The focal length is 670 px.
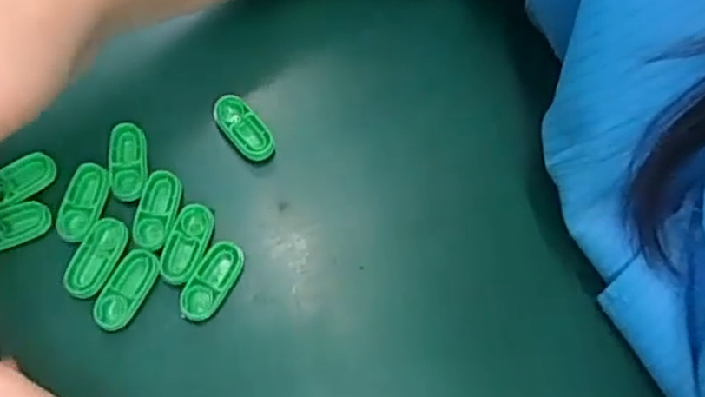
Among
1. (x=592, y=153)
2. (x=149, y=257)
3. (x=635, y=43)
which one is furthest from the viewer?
(x=149, y=257)

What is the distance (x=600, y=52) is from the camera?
22.9cm

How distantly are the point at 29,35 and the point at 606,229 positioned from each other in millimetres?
225

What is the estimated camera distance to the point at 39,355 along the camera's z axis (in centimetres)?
26.4

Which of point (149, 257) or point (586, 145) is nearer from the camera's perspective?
point (586, 145)

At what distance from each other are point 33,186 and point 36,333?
6.2cm

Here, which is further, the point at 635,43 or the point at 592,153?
the point at 592,153

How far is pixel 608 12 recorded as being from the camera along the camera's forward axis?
221 millimetres

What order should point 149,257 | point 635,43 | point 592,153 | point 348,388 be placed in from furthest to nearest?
point 348,388
point 149,257
point 592,153
point 635,43

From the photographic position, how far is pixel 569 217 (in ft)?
0.893

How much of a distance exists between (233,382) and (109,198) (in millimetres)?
96

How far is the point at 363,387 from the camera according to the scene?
30.7 centimetres

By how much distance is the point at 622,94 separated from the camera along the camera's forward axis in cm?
23.2

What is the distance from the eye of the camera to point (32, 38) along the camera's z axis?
0.212 m

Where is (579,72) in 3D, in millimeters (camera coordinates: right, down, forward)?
(80, -45, 240)

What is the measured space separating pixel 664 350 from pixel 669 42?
124mm

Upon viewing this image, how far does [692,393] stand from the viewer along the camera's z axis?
0.269 meters

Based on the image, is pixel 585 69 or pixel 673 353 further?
pixel 673 353

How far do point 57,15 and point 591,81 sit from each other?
0.604ft

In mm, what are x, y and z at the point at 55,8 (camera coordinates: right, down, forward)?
(-99, -63, 216)

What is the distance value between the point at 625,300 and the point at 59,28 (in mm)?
236

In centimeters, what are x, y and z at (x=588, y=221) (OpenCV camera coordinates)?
(9.4, 0.9, 27.2)

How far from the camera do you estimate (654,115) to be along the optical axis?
23.3cm
